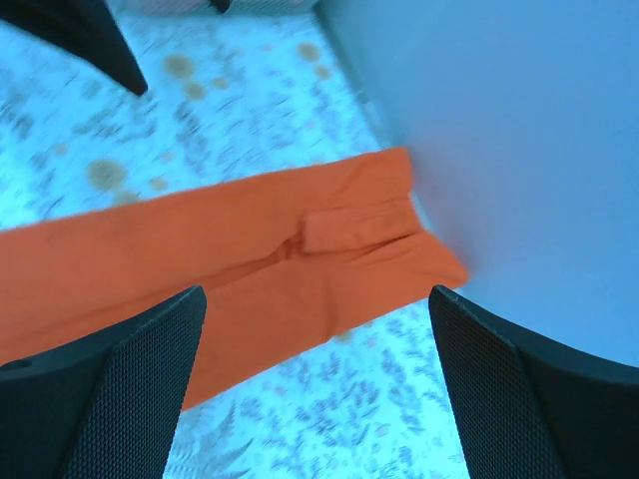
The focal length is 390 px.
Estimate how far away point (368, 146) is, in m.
0.584
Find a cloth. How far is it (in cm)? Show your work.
Pixel: (301, 254)
Endpoints: (205, 187), (246, 378)
Size in pixels = sqrt((246 - 205)^2 + (378 - 187)^2) = 195 px
Real size ≈ 22.0 cm
Depth = focal length * real size / size in pixels = 390 * 22.0 / 195 = 44.0 cm
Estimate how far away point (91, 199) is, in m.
0.414
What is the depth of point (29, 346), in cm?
35.1
